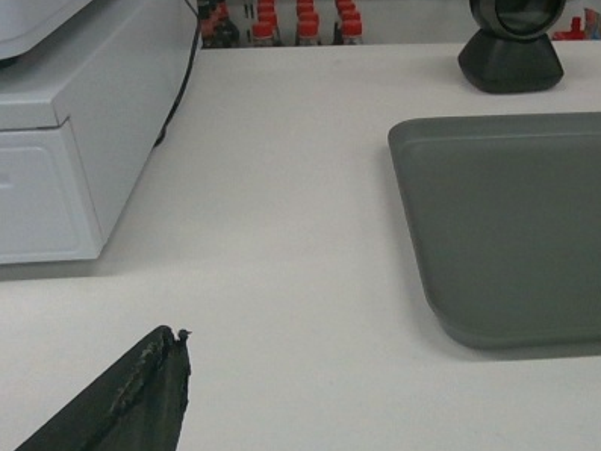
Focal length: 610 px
### Let me know the depth of the surface at column 46, row 177.
(A) 73.8 cm
(B) 33.9 cm
(B) 33.9 cm

### How much distance lies between the surface at column 594, row 136 and the surface at column 226, row 444, point to point?
(A) 39.3 cm
(B) 78.0 cm
(A) 39.3 cm

### I'd like the distance from the camera to the surface at column 2, row 312.
(A) 22.9 cm
(B) 35.7 cm
(C) 55.6 cm
(B) 35.7 cm

### Is the surface at column 226, row 444 farther from the camera than the surface at column 239, row 303, or is it the other way around?
(A) the surface at column 226, row 444
(B) the surface at column 239, row 303
(B) the surface at column 239, row 303

